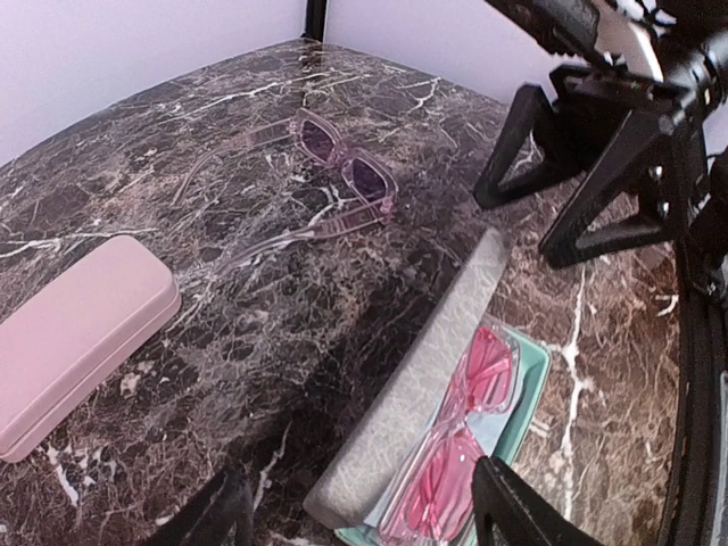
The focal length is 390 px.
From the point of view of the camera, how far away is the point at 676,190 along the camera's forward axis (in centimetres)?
12.8

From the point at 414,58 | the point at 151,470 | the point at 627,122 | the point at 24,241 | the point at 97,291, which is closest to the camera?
the point at 627,122

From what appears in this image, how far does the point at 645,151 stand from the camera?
0.120 metres

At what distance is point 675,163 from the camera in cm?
11.9

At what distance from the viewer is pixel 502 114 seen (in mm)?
514

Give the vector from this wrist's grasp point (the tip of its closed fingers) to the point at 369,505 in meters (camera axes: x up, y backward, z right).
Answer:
(-0.015, -0.010, 0.002)

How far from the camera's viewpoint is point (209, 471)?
0.571ft

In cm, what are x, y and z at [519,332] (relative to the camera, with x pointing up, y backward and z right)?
(-3.7, -23.4, 10.6)

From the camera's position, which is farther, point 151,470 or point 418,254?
point 418,254

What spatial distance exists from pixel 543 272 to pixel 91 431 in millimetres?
343

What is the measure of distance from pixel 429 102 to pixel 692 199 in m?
0.415

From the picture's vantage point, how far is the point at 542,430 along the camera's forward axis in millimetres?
207

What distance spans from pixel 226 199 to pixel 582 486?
0.336 metres

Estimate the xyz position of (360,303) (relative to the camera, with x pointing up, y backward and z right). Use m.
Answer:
(-0.019, -0.258, 0.004)

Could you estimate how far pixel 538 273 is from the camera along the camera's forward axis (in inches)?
11.72

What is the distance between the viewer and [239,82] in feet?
1.591

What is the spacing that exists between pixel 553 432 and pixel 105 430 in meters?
0.264

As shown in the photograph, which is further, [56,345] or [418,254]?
[418,254]

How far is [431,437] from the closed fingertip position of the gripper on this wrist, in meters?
0.085

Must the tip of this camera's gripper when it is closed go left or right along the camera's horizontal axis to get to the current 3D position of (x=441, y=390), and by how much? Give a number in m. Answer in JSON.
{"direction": "right", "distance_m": 0.028}

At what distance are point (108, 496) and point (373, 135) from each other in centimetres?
40.0

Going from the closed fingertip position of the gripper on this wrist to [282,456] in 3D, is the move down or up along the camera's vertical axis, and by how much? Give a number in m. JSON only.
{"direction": "down", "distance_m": 0.040}

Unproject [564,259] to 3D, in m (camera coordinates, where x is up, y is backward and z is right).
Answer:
(0.007, -0.157, 0.094)

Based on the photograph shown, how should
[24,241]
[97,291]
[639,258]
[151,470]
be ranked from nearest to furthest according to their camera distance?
1. [151,470]
2. [97,291]
3. [24,241]
4. [639,258]

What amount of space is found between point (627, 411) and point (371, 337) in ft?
0.632

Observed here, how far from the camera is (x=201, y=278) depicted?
0.256 metres

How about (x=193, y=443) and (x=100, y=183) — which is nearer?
(x=193, y=443)
